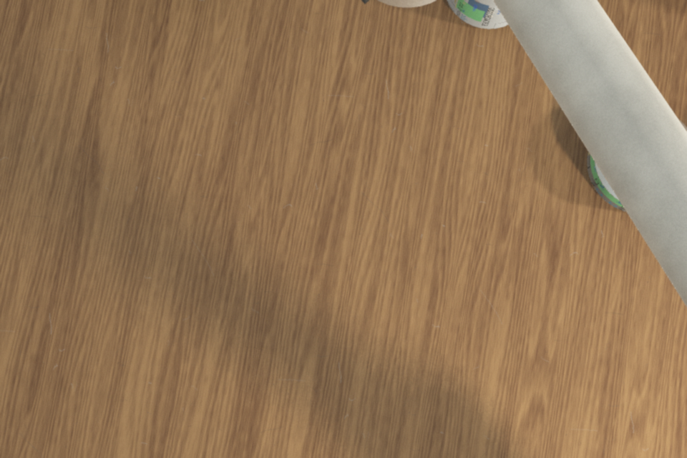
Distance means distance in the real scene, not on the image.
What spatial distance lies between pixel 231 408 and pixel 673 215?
0.52 metres

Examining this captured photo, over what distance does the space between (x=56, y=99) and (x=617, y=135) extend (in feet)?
1.94

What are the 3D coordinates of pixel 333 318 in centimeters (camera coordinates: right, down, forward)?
(-0.9, 7.4, 90.8)

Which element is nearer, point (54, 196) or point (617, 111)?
point (617, 111)

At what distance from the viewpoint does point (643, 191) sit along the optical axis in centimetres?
46.2

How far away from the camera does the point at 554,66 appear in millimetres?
493

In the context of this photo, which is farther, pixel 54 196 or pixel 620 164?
pixel 54 196

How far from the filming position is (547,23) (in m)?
0.49

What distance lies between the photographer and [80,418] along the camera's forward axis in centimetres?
89.7

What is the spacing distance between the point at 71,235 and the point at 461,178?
1.085ft

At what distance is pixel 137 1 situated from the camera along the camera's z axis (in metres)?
0.94

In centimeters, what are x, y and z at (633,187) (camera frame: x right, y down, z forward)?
(12.3, -1.8, 46.6)

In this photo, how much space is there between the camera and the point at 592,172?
905 millimetres

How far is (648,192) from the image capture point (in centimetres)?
46.0

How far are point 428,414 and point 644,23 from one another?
15.03 inches

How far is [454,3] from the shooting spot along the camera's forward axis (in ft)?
3.01

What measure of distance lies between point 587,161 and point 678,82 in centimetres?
10.7

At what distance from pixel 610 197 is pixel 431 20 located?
0.704 feet

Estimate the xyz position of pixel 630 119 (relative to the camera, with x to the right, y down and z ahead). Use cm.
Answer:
(12.3, -4.7, 46.9)

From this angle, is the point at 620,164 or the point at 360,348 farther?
the point at 360,348

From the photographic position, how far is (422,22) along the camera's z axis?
0.94m
